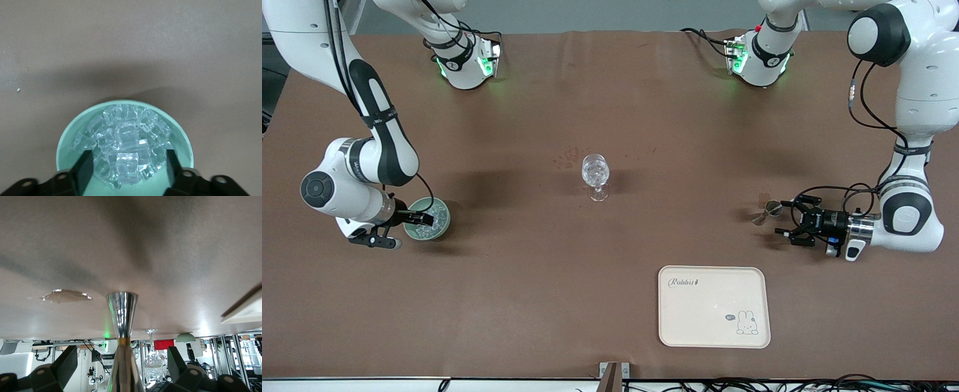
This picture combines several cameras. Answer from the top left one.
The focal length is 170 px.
fingertip advance needed to reach the ice at pixel 124,148:
29 millimetres
the bowl at pixel 69,142 L/R of the fingertips:
Left
distance from camera to the bowl at pixel 69,142:
174 millimetres
gripper lateral delta to the ice at pixel 124,148:
8 millimetres left
wrist image vertical delta from the gripper's centerline to the bowl at pixel 69,142:
9 millimetres up
